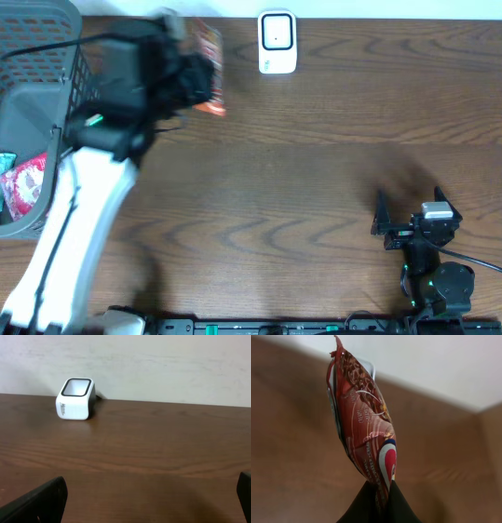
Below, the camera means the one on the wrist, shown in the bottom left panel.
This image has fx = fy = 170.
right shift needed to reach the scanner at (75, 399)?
No.

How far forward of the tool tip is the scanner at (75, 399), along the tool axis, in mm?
371 millimeters forward.

